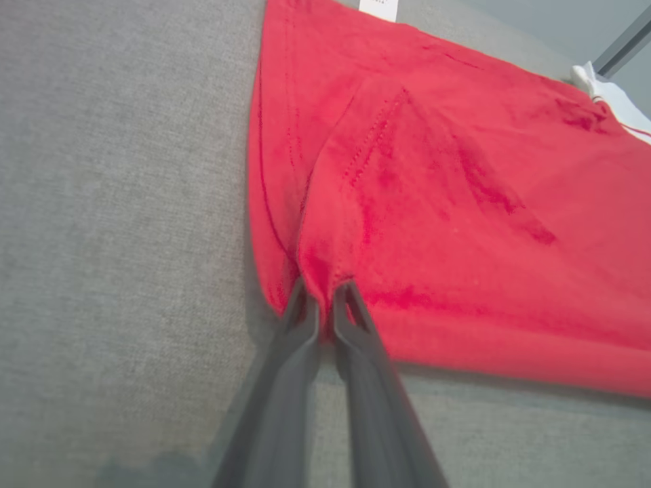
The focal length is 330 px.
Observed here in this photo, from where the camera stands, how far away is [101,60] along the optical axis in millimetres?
144

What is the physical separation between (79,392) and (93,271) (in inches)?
1.50

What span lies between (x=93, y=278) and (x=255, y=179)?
6.8cm

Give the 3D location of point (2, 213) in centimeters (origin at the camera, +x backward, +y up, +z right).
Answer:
(-10.8, 1.0, -10.7)

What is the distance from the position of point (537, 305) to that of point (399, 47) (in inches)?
6.96

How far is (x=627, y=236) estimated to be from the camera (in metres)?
0.205

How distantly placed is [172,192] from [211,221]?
0.060ft

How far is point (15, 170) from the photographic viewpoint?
0.115m

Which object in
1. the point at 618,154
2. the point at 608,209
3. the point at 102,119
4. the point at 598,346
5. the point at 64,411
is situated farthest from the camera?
the point at 618,154

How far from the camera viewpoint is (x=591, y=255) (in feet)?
0.609

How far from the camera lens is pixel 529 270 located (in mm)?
161

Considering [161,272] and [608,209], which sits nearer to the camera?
[161,272]

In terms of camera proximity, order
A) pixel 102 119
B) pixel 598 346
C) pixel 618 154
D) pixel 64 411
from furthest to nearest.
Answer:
pixel 618 154 > pixel 598 346 > pixel 102 119 > pixel 64 411

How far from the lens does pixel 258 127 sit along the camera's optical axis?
0.497 feet

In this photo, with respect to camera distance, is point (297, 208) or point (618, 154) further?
point (618, 154)

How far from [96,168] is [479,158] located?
0.582ft

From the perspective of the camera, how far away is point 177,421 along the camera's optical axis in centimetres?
10.3

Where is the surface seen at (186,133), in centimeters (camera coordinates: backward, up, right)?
(-14.0, 4.6, -5.7)

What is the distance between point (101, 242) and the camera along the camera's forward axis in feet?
0.374

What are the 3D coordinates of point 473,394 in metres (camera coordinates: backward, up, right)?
(-0.135, -0.064, 0.063)

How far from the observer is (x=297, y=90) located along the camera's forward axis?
17.1 cm

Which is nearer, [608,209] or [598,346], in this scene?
[598,346]
